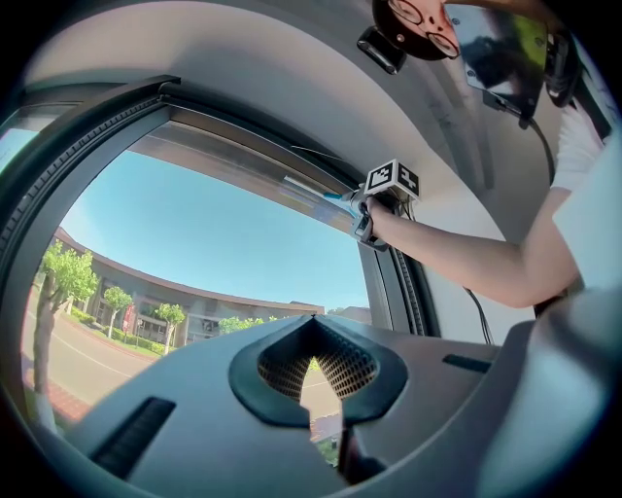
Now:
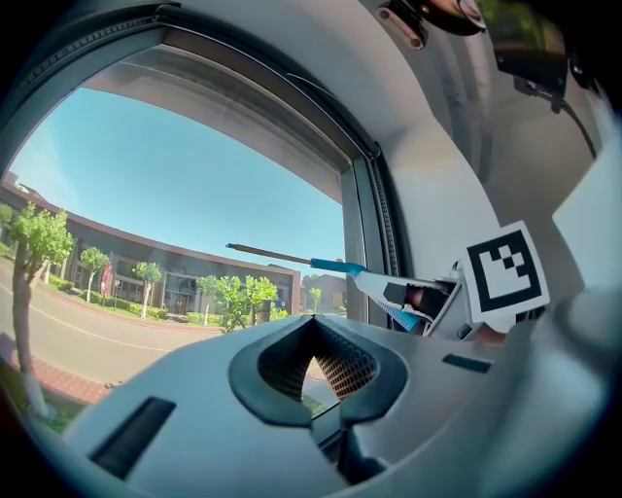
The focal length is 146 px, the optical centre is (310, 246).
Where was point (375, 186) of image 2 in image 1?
hidden
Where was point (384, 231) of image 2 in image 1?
[398, 263]
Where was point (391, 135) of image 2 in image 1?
hidden
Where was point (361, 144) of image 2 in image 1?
hidden
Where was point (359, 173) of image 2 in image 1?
hidden
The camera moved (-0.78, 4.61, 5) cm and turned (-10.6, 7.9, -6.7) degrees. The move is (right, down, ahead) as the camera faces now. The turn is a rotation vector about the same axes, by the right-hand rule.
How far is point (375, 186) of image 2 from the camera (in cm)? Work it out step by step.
In image 1: hidden, so can't triangulate
Depth by eye ≈ 45.2 cm
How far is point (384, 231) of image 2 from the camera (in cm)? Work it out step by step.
In image 1: (398, 263)
Lens distortion: too large to triangulate
Depth by eye ≈ 41.4 cm
